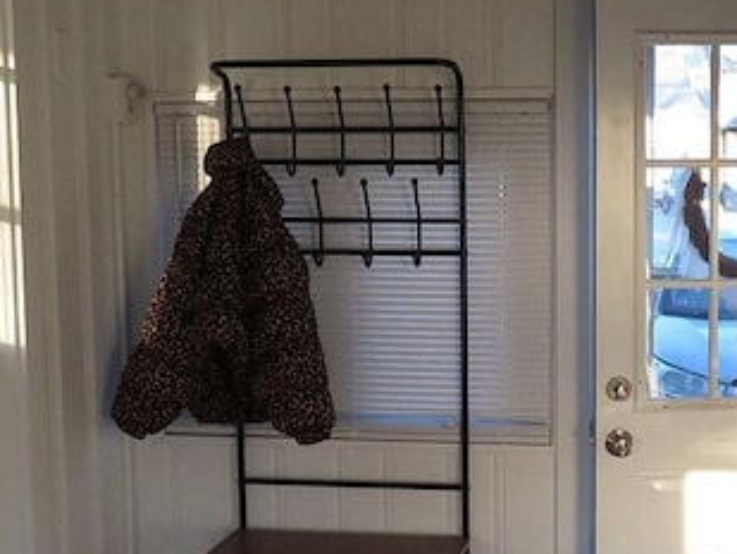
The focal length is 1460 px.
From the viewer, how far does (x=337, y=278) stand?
3.91 m

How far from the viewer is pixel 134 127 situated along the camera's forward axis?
398 centimetres

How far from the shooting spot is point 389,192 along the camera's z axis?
12.6 ft

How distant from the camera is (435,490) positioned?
12.8ft

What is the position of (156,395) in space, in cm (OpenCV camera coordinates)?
(-54, 30, 372)

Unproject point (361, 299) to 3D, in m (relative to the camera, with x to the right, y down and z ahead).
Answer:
(-0.02, 0.06, 3.90)

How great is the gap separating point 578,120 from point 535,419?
786 mm

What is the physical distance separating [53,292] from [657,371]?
1.52 m

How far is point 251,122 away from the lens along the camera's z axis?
155 inches

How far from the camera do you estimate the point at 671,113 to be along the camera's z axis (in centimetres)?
365

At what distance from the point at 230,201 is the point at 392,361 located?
62cm

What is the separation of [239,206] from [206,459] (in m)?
0.77

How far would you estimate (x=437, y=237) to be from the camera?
3.84 metres

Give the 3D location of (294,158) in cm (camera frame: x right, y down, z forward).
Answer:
(-19, -31, 387)

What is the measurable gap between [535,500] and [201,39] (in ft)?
4.98

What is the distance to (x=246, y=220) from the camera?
371 centimetres

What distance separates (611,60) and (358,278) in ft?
2.85

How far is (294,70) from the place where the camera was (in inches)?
153
